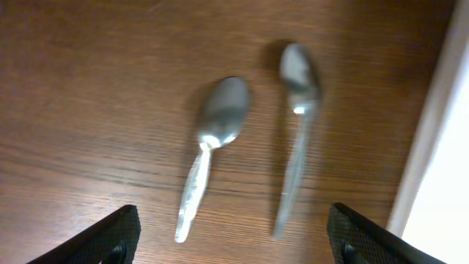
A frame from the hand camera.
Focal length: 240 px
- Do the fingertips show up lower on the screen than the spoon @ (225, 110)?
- Yes
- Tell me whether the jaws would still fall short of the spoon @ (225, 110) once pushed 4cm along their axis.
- Yes
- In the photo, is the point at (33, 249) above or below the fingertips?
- Below
